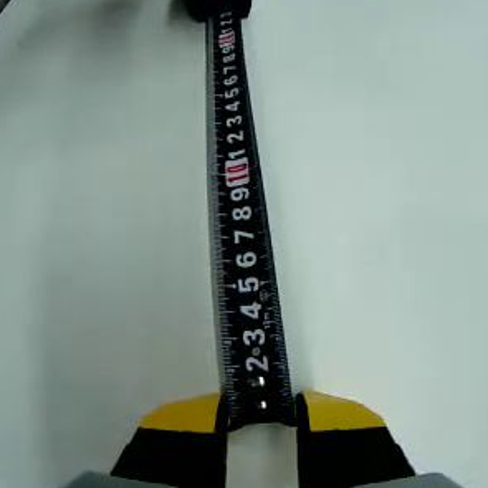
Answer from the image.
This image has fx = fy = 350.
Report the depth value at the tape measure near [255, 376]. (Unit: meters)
0.115 m
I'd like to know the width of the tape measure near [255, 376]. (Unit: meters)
0.024 m
